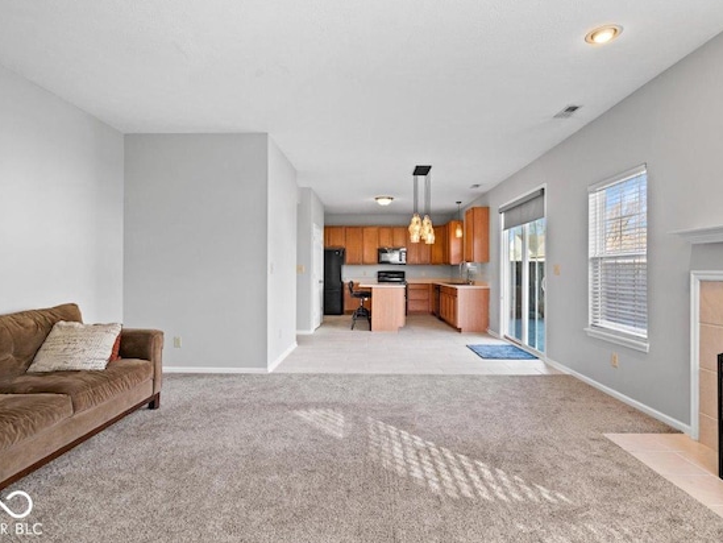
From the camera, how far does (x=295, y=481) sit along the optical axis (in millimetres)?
2265

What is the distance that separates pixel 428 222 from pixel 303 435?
4.33 metres

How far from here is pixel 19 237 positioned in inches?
128

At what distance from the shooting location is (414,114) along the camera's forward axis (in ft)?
13.4

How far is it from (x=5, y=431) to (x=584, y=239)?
4800 mm

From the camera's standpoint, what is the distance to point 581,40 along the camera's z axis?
275cm

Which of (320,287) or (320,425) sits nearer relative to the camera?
(320,425)

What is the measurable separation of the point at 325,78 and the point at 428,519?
3086mm

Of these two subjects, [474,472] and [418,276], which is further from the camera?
[418,276]

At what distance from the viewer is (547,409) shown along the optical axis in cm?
346

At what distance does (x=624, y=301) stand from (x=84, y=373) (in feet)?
14.4

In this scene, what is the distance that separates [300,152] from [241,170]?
974 mm

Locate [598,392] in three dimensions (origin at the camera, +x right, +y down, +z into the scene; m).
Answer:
(2.25, 1.15, 3.95)

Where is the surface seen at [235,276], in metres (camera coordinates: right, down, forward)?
(-1.42, 0.05, 4.65)

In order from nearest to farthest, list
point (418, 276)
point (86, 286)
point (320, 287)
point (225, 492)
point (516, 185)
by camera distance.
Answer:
point (225, 492) < point (86, 286) < point (516, 185) < point (320, 287) < point (418, 276)

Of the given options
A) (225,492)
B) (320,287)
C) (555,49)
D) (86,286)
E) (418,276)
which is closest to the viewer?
(225,492)

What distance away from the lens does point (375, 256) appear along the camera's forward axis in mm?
10837

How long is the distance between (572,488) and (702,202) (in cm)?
210

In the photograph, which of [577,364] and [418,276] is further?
[418,276]

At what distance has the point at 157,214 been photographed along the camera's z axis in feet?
15.3

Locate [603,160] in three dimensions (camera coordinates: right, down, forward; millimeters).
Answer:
(2307, -1059, 3965)

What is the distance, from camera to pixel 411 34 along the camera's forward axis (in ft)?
8.84

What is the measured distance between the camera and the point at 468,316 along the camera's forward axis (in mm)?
7846
